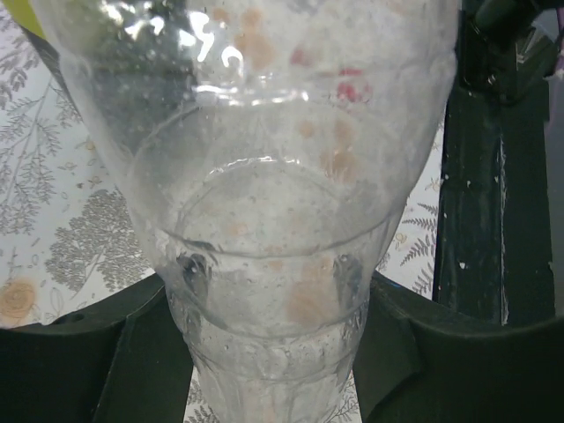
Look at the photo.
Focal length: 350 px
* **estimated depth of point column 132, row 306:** 9 cm
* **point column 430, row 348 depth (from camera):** 6 cm
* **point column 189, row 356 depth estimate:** 12 cm
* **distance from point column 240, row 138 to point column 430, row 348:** 6 cm
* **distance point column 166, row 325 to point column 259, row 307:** 3 cm
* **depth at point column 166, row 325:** 10 cm
